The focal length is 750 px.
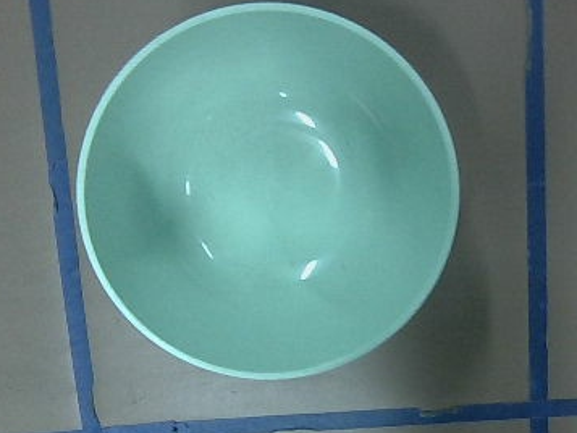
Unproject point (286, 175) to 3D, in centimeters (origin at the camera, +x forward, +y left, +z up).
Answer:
(37.5, 0.1, 2.0)

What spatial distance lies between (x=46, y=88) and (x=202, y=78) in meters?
0.098

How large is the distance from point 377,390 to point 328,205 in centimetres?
10.4

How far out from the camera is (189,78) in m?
0.337

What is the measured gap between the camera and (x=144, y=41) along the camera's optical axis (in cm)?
38.7

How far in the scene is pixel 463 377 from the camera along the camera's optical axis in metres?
0.388

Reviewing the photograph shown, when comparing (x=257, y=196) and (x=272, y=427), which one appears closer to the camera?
(x=257, y=196)

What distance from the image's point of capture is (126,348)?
40.5 centimetres

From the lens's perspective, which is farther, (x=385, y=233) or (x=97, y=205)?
(x=385, y=233)

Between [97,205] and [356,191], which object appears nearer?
[97,205]

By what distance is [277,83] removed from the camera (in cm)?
36.0

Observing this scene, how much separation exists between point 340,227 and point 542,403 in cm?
14.6

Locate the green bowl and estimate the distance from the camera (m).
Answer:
[269,189], 0.377 m

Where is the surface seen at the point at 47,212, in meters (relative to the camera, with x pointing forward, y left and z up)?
(0.401, 0.122, 0.002)

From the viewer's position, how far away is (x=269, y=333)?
0.343 meters

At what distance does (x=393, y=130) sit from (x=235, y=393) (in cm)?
16.6

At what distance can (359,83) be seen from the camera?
0.338 m

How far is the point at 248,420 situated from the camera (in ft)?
1.322
